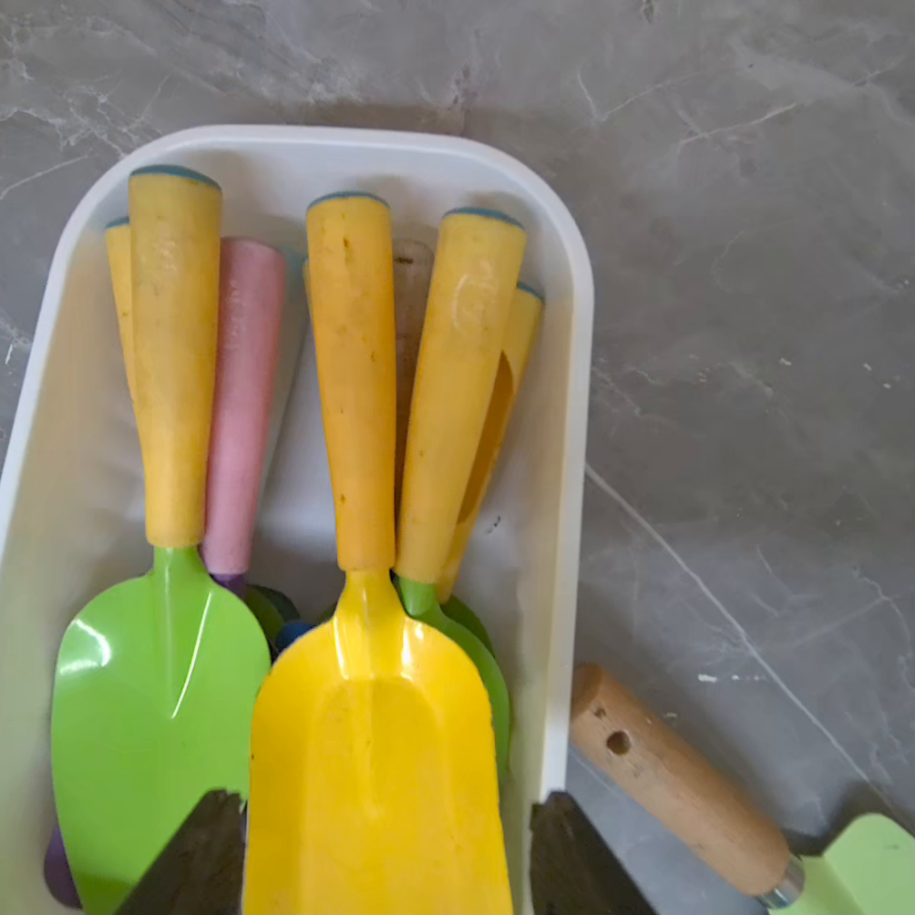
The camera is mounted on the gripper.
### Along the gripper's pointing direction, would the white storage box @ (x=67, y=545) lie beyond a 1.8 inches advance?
Yes

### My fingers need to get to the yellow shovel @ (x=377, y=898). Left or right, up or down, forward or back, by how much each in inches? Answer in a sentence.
The TCP reaches the yellow shovel @ (x=377, y=898) after a tool-frame translation of 0.1 inches to the right, 3.3 inches down and 1.5 inches forward.

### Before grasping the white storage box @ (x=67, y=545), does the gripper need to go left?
Yes

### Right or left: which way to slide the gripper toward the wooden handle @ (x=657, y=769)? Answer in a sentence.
Aligning the TCP with the wooden handle @ (x=657, y=769) requires a shift to the right.

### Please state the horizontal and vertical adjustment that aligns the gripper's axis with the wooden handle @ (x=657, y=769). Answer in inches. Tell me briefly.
Go 3.4 inches to the right and 2.6 inches down.

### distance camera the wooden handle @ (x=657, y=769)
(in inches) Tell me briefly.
The scene depth at the wooden handle @ (x=657, y=769) is 7.2 inches.

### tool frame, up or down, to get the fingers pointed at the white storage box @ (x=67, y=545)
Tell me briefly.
Shift down.

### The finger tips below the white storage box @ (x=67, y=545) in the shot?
Yes.

